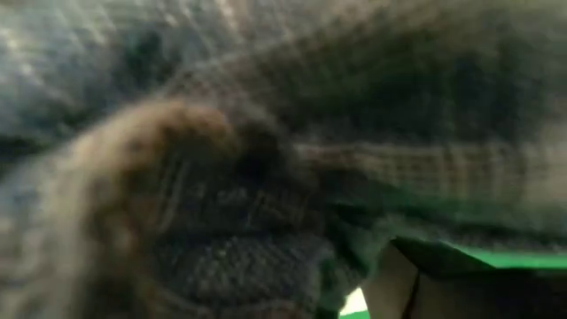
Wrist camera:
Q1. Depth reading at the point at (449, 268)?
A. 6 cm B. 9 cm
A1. A

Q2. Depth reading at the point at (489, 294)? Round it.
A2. 5 cm

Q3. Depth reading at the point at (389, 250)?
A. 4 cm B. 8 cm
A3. B

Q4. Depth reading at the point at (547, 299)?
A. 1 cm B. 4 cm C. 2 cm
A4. B

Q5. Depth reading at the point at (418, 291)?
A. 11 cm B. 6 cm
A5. B

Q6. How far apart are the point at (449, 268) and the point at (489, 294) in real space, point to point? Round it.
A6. 1 cm

